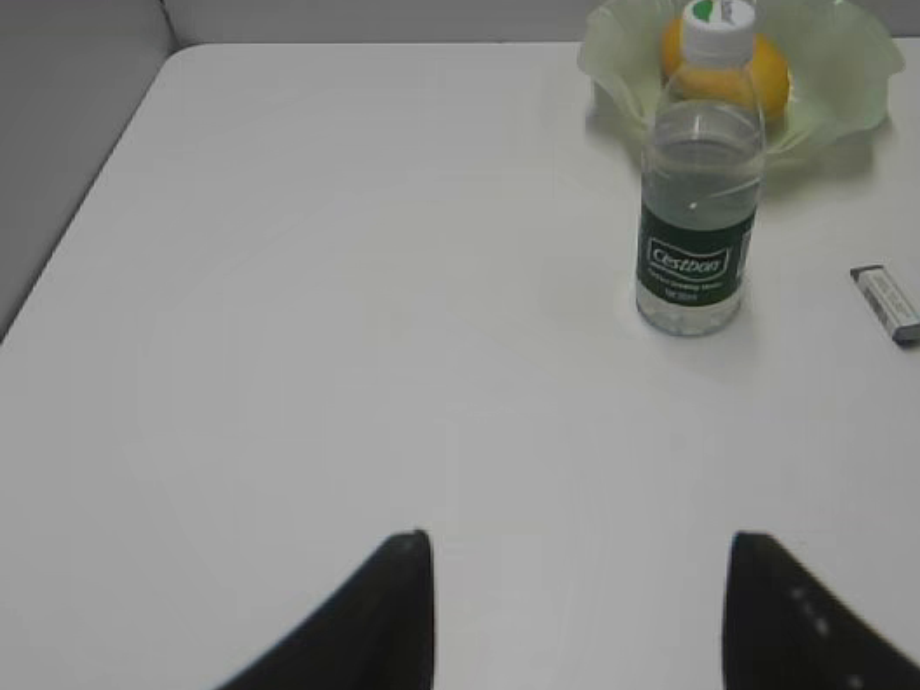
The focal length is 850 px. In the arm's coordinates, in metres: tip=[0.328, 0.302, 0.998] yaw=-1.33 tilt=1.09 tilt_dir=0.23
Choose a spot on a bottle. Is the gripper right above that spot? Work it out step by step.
Bottle: pixel (701, 187)
Where the gripper would land: below the picture
Gap right in the picture: about 0.066 m
Gap up in the picture: about 0.275 m
Picture right, in the arm's axes = (cos(yaw), sin(yaw)) = (cos(-1.33), sin(-1.33)) = (0.238, -0.971)
Picture up, in the arm's axes = (-sin(yaw), cos(yaw)) = (0.971, 0.238)
Move = gap right * picture right + gap up * picture up = 0.066 * (0.238, -0.971) + 0.275 * (0.971, 0.238) = (0.283, 0.001) m
Goal = tip + move = (0.328, 0.302) + (0.283, 0.001) = (0.611, 0.303) m
Length of the move = sqrt(0.283^2 + 0.001^2) = 0.283 m
Lined up (within 0.02 m)? 0.283 >= 0.02, so no
